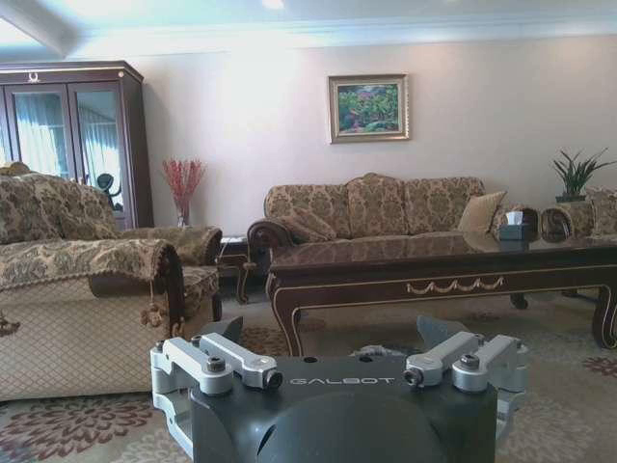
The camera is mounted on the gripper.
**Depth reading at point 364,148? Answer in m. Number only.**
3.75

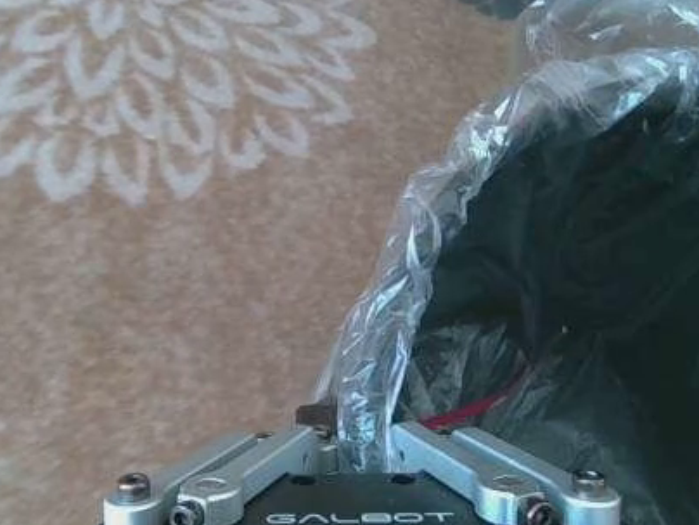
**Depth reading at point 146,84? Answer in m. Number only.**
0.52

